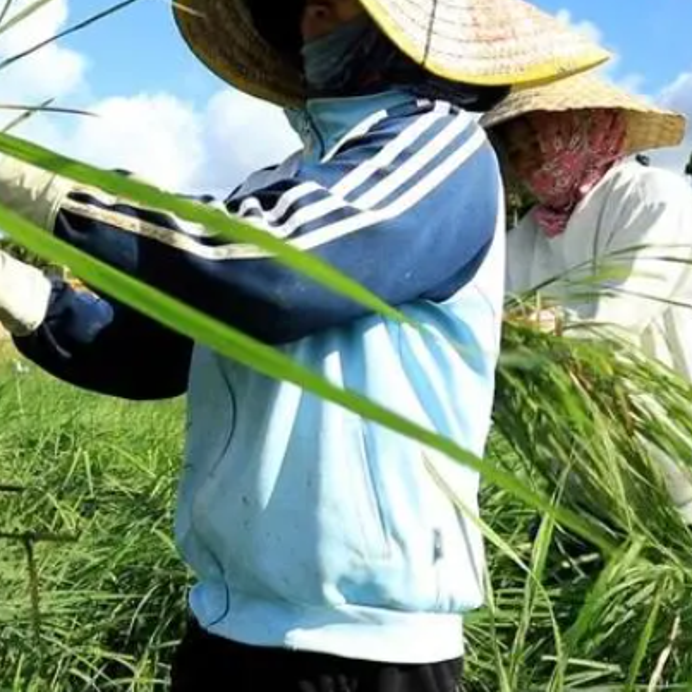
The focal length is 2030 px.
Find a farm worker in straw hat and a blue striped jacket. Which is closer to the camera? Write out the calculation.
Farm worker in straw hat: at (620, 242), depth ≈ 323.9 cm
Blue striped jacket: at (285, 449), depth ≈ 207.4 cm
Comparison: 207.4 < 323.9
Closer: blue striped jacket
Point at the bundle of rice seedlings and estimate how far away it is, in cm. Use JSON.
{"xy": [639, 431], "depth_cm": 275.3}
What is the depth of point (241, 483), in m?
2.094
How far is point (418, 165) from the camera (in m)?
2.020
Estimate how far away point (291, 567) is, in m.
2.071
